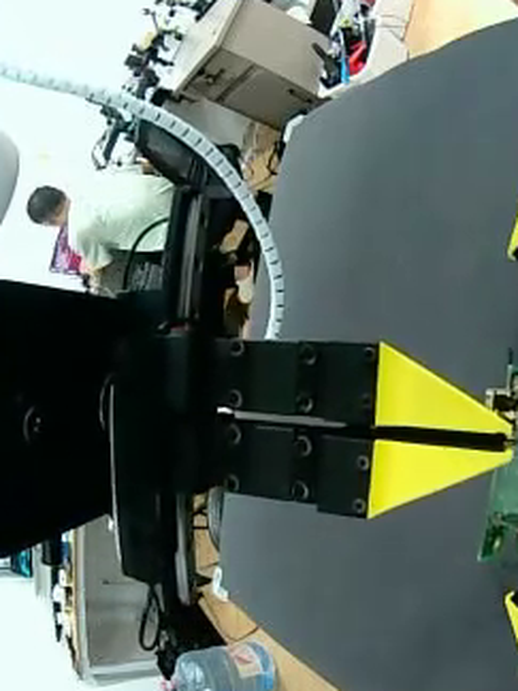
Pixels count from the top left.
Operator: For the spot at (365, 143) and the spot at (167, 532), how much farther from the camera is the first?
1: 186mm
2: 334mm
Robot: 2
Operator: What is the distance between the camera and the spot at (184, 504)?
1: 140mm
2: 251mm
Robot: 1
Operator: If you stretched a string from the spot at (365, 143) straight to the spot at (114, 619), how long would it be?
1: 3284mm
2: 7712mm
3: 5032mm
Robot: 1
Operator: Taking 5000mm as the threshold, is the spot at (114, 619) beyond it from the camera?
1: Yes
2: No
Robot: 2
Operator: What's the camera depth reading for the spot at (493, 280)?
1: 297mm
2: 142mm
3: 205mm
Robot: 1
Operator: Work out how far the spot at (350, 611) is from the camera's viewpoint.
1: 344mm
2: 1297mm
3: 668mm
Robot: 1
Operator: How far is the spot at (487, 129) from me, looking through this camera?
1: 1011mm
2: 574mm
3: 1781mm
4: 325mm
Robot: 4
